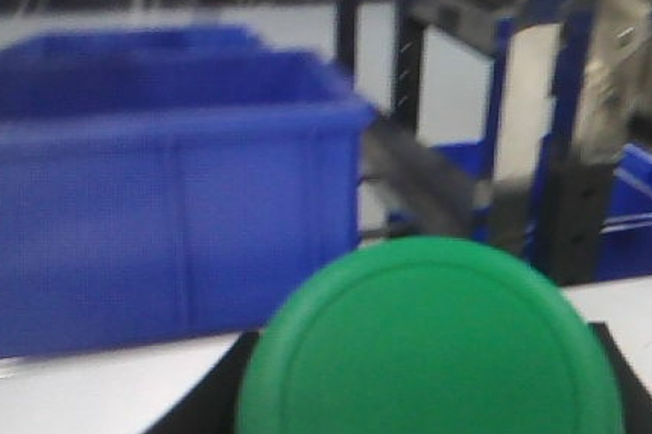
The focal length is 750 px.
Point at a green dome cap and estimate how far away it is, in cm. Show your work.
Pixel: (430, 415)
Edges: (237, 410), (622, 410)
Span in the image = 622 - 237 = 385 px
Physical span ~ 4.0 cm
Depth = focal length * physical span / span in the image = 750 * 4.0 / 385 = 7.8 cm
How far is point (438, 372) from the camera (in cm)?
8.0
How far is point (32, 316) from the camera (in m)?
0.541
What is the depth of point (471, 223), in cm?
65.0
